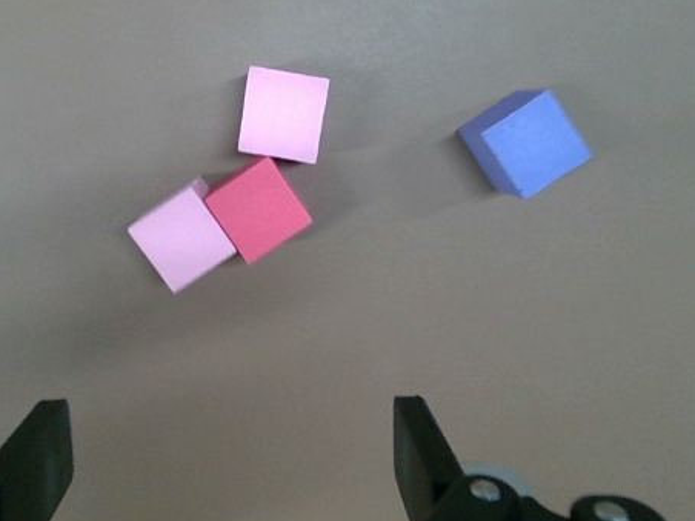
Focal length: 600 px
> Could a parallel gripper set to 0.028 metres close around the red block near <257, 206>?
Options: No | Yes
No
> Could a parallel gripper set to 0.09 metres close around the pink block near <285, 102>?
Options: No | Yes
Yes
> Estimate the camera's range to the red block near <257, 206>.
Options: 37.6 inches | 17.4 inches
17.4 inches
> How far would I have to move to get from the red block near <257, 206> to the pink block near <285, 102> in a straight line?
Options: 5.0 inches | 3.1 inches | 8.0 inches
3.1 inches
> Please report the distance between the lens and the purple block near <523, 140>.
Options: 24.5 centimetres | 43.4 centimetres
43.4 centimetres
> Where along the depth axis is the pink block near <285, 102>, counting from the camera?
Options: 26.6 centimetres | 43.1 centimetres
43.1 centimetres
